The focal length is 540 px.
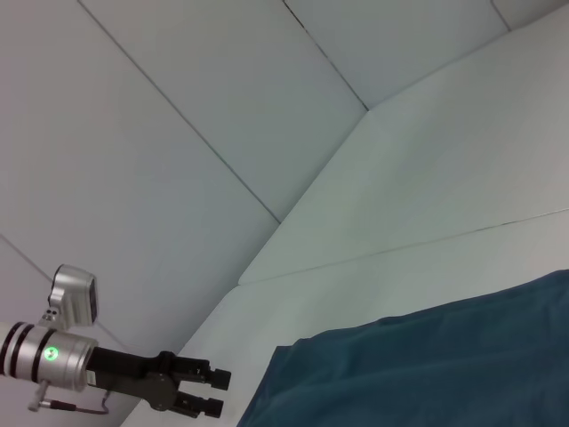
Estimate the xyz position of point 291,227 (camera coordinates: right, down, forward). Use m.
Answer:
(0.003, 0.024, 1.045)

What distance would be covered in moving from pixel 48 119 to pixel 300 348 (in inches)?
24.93

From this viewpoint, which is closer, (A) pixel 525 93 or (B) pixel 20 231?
(A) pixel 525 93

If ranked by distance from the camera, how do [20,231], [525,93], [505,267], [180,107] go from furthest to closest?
[180,107], [20,231], [525,93], [505,267]

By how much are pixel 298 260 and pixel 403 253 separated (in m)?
0.264

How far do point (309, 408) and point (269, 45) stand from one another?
0.887 metres

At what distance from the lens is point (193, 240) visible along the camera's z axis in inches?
41.07

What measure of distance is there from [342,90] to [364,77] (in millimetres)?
61

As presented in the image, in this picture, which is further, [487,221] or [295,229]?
[295,229]

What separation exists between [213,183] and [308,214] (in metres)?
0.206

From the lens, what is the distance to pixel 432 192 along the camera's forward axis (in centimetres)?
72.0

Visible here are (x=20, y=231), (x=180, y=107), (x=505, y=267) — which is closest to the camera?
(x=505, y=267)

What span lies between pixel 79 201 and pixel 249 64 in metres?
0.468

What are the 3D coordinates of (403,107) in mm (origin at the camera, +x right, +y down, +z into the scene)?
(238, -227, 1133)

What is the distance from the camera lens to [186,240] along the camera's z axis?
3.398 feet

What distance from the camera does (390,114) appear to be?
116.4 centimetres

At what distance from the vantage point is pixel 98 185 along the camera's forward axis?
971mm

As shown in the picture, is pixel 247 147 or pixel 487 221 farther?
pixel 247 147

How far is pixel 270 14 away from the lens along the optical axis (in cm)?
122.2

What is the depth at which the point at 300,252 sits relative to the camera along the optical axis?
90.0cm

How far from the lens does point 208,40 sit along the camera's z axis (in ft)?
3.707

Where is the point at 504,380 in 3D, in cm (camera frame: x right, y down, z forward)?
(15.0, 11.5, 38.0)

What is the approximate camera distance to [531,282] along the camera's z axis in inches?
17.22
